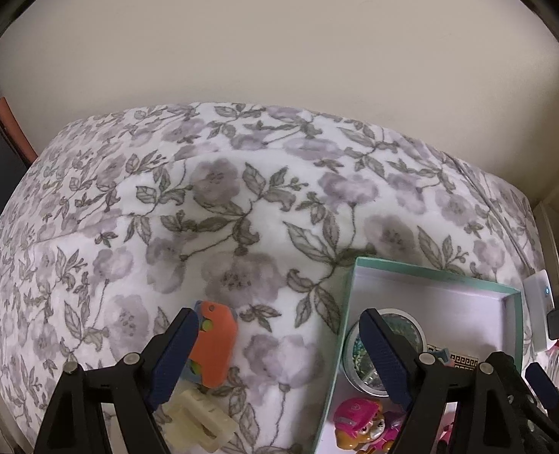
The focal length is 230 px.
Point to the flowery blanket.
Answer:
[240, 200]

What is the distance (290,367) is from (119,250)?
226 mm

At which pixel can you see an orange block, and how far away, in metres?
[214,337], 0.163 metres

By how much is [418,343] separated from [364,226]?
5.13 inches

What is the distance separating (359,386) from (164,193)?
0.937 ft

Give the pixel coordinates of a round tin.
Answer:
[400,330]

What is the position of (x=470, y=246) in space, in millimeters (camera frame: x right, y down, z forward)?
(239, 17, 220)

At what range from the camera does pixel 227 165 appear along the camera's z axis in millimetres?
278

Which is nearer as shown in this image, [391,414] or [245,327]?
[391,414]

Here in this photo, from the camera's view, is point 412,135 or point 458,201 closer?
point 458,201

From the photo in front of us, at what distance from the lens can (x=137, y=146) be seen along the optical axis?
1.080 feet

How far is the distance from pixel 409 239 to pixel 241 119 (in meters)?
0.295

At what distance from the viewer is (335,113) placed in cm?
35.2

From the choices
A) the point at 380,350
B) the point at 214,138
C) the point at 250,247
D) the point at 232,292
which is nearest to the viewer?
the point at 380,350

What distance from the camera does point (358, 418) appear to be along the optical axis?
0.112 m

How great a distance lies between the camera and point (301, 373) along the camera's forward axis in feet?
0.537

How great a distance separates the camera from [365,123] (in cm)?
33.5

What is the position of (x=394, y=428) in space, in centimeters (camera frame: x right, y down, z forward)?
(8.7, 14.6, 10.9)

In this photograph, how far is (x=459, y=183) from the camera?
0.273 meters

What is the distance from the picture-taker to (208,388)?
156 mm
